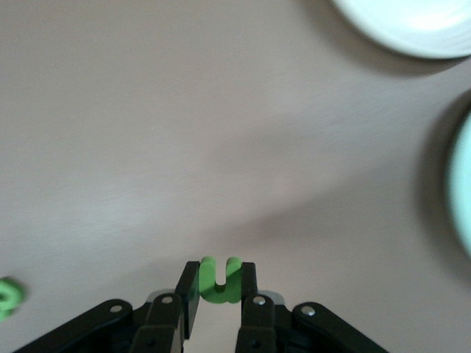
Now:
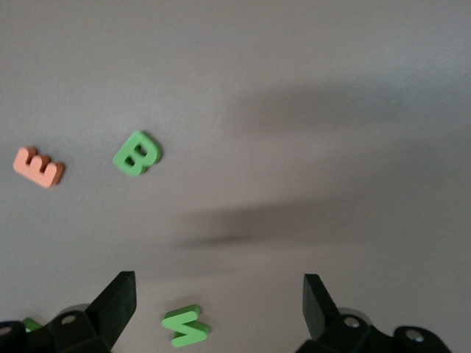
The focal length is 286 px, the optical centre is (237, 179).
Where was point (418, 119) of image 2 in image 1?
[262, 204]
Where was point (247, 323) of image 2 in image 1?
out of view
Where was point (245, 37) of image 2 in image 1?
[99, 175]
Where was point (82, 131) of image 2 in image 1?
out of view
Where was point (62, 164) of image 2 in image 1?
out of view
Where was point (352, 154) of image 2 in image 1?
[217, 247]
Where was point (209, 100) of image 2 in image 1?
[81, 232]
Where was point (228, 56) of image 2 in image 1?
[88, 192]
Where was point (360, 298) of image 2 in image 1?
out of view
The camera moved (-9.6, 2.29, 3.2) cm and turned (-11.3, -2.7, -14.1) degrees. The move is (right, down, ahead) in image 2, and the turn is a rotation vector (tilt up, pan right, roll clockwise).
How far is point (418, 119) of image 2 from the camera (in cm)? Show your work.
Match in image 1: (262, 204)
Lens distortion: small
With the camera's turn undone = (262, 204) rotated by (11.3, 2.7, 14.1) degrees = (276, 155)
Shift in x = 276 − 418 = -142 px
Pixels from centre = 276 − 237 = 39 px
Depth = (focal length × move right − pixels from centre × move ahead) / shift = (286 × (-9.6) − 39 × 3.2) / (-142) = (-2745.6 − 124.8) / (-142) = -2870.4 / (-142) = 20.2 cm
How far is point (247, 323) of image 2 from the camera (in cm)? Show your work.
Match in image 1: out of view, so can't triangulate
Depth by eye ≈ 24.1 cm
